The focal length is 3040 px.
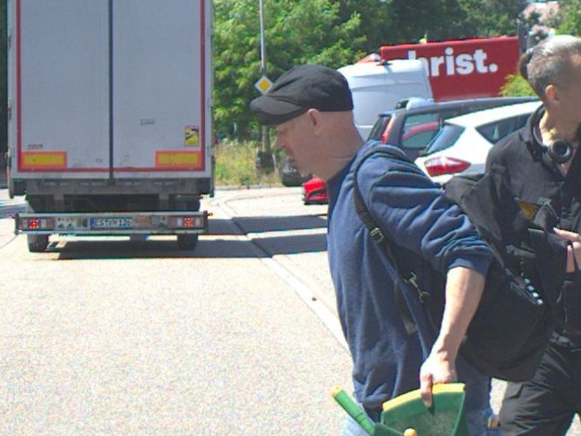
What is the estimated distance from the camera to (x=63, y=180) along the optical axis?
3736 cm

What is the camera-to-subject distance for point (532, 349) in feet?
23.6

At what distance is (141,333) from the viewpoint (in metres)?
22.9

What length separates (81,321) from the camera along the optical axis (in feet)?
80.2

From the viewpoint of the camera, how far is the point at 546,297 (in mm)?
7214

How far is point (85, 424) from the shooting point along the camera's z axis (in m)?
16.3

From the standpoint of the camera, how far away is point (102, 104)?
1464 inches
